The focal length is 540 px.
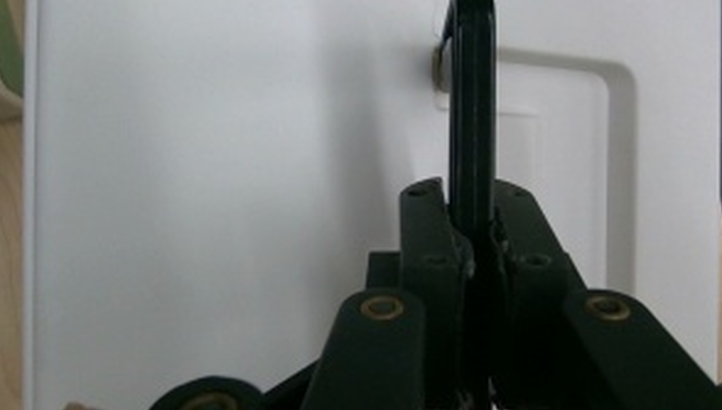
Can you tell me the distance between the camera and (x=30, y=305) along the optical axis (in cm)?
15.1

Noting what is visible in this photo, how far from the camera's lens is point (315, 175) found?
0.573ft

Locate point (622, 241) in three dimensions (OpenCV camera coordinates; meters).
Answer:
(0.105, 0.015, 0.204)

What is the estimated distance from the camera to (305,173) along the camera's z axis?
0.17 meters

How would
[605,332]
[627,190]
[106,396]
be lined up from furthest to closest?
1. [627,190]
2. [106,396]
3. [605,332]

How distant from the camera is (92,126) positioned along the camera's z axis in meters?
0.15

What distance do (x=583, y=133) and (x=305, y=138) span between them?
0.11 metres

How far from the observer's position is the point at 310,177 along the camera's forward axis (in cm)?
17.5

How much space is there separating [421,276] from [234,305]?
4.23 inches

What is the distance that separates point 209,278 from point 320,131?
5.7 cm

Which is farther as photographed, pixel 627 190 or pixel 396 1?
pixel 627 190

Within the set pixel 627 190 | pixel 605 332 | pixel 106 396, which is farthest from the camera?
pixel 627 190

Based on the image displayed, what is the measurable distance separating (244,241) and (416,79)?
77 mm

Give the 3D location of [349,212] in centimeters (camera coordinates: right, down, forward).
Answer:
(-0.3, 0.2, 17.7)

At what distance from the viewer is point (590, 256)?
0.671 feet

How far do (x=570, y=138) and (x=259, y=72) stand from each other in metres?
0.12

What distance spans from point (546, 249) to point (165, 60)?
0.422ft

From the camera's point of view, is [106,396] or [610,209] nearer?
[106,396]

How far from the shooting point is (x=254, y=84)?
0.17 metres

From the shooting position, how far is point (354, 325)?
0.07 m

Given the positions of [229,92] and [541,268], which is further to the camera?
[229,92]

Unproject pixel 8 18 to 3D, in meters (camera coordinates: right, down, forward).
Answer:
(-0.165, -0.088, 0.267)

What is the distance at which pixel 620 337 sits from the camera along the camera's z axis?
0.205 ft
